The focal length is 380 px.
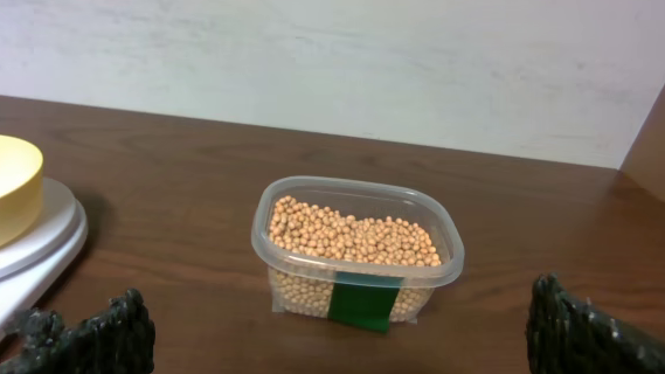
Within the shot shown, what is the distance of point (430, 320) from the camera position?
318 millimetres

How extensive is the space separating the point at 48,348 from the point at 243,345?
218 millimetres

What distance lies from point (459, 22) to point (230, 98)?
364 mm

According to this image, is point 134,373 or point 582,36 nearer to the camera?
point 134,373

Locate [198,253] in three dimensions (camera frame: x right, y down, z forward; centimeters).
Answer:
(-12.3, 6.1, 34.6)

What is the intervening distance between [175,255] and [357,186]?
0.175 m

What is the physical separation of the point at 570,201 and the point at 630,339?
0.575m

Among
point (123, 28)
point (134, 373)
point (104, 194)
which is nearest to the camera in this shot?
point (134, 373)

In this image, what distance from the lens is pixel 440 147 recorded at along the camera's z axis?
2.138ft

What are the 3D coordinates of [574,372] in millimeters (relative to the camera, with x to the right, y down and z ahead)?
(46, 36, 72)

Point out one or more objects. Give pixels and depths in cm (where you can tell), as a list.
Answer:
- white scale (29, 253): 26.9 cm
- clear plastic tub (358, 253)

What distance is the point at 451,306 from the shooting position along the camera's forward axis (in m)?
0.335

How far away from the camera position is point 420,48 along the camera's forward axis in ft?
1.891

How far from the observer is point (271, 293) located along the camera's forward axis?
0.317 m

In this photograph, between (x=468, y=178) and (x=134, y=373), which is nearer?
(x=134, y=373)

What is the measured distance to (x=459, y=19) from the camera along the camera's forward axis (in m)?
0.561

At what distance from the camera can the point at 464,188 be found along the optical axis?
1.759 ft

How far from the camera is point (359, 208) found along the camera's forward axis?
13.70 inches
